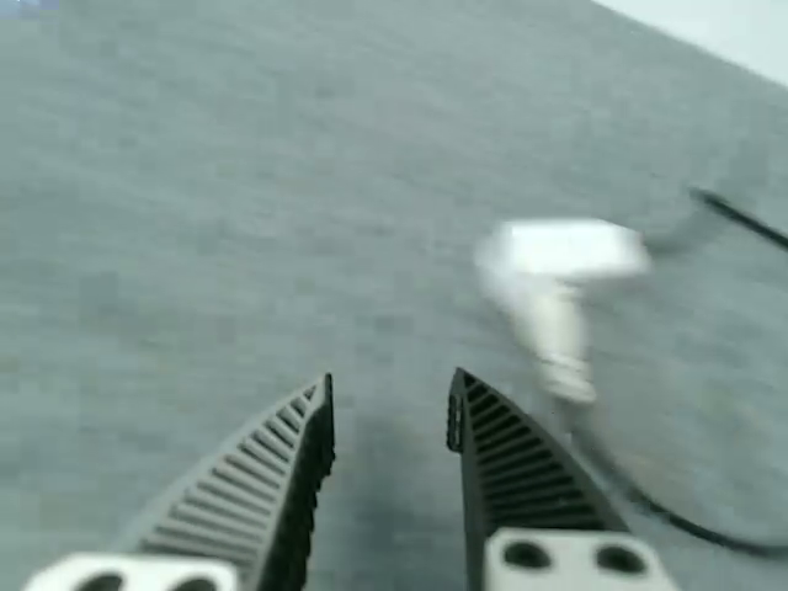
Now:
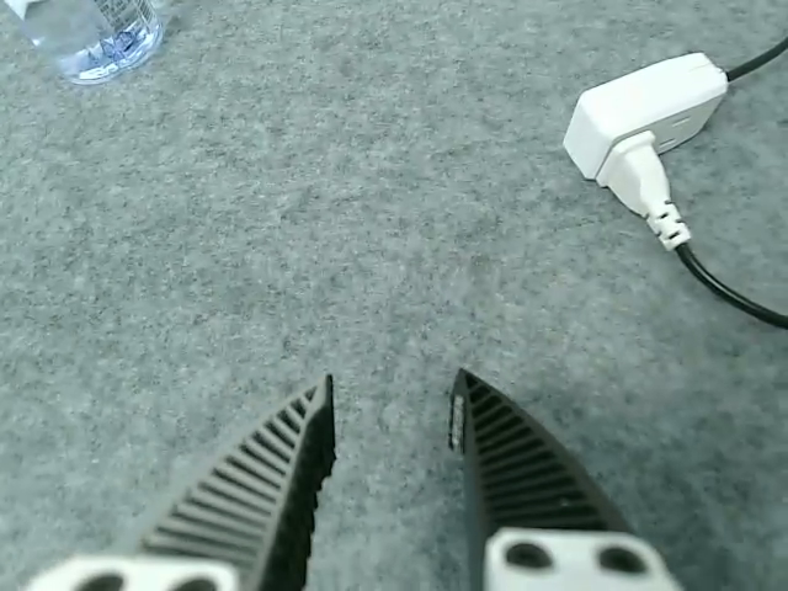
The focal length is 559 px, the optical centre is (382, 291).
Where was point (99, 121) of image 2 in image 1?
out of view
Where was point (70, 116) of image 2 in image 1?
out of view
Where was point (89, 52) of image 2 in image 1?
out of view
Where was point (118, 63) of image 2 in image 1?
out of view
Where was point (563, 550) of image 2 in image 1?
on the gripper
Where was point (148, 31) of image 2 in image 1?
out of view
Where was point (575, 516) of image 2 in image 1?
on the gripper
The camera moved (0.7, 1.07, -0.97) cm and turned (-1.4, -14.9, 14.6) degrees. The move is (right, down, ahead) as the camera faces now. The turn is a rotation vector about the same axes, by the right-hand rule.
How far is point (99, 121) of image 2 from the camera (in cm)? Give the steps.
Match in image 1: out of view, so can't triangulate
Depth: about 27.1 cm
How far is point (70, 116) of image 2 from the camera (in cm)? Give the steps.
Match in image 1: out of view, so can't triangulate
Depth: about 27.6 cm
